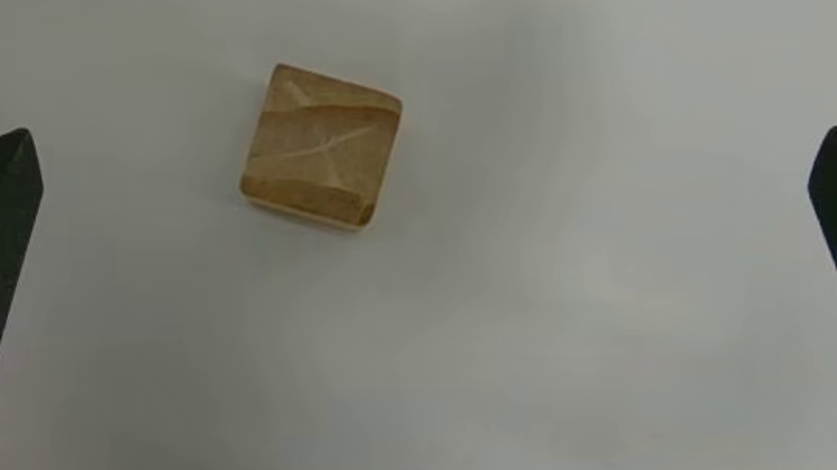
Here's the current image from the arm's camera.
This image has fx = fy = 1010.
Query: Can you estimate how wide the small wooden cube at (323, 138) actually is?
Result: 24 mm.
